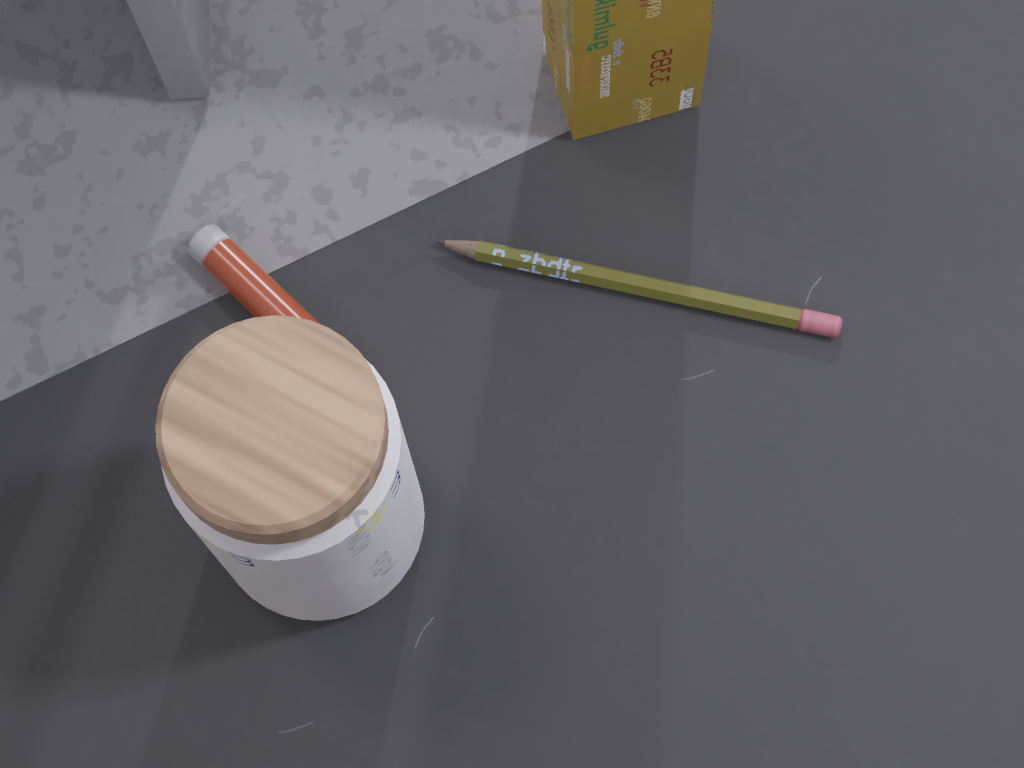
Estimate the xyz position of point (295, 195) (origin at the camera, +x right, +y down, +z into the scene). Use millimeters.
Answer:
(-76, -66, 603)

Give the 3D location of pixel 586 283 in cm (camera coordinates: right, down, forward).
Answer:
(2.5, -3.4, 58.5)

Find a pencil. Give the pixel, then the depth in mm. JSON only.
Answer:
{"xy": [649, 287], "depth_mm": 580}

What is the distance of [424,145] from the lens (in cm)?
60.8

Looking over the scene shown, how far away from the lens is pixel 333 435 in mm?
460

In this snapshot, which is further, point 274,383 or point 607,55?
point 607,55

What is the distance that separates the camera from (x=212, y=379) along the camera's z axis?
466 millimetres

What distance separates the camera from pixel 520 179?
1.977 feet

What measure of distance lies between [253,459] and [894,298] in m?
0.240

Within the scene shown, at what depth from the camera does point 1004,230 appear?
0.590m

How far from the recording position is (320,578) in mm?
496

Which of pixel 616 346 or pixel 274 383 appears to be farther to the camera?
pixel 616 346

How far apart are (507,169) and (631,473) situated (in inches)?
4.67

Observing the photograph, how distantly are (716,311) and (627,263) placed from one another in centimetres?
3.6

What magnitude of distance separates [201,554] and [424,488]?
0.248ft

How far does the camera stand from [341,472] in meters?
0.456

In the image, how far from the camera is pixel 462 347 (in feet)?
1.911
